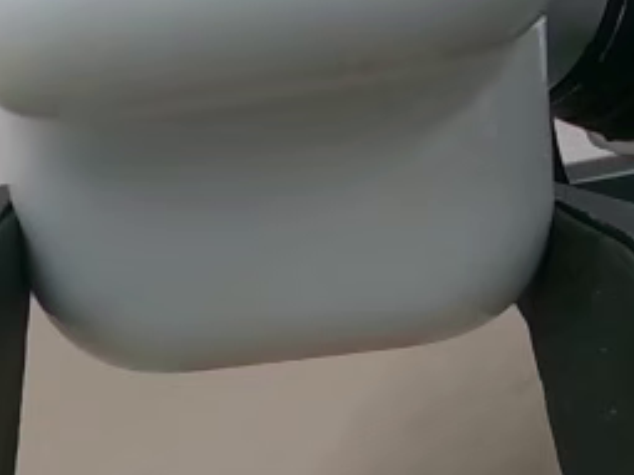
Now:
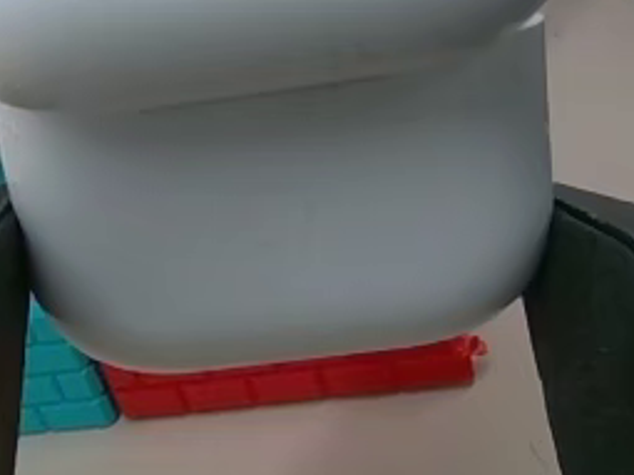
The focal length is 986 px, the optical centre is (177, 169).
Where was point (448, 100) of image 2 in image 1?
moved
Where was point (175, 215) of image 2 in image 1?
moved
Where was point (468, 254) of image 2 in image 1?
moved
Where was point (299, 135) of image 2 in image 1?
moved
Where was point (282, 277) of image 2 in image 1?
moved
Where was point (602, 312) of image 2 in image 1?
on the gripper
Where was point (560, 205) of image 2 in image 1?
on the gripper
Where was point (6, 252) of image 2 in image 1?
on the gripper
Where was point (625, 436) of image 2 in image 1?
on the gripper
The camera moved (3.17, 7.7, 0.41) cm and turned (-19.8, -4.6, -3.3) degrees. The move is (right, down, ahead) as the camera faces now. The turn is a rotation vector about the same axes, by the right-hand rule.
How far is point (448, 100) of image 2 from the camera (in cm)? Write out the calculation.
In image 1: it moved, so can't triangulate
Depth ≈ 8.1 cm
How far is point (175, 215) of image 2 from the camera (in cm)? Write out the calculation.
In image 1: it moved, so can't triangulate
Depth ≈ 8.7 cm
